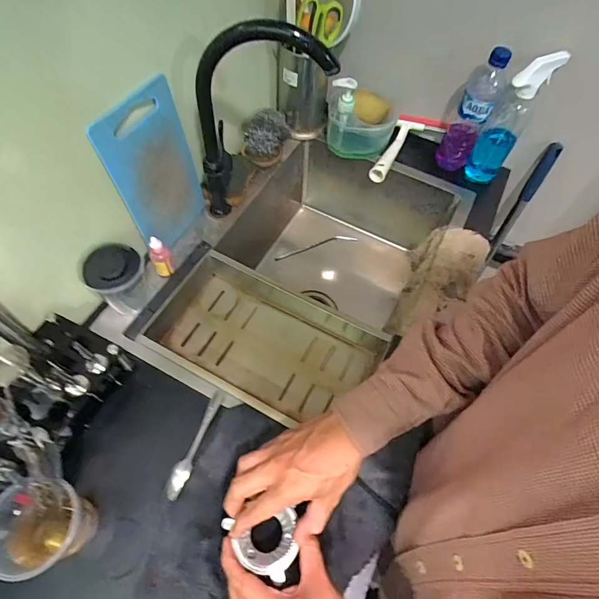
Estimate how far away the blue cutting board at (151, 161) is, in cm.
57.4
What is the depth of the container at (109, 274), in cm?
57.0
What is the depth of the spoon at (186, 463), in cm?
52.0
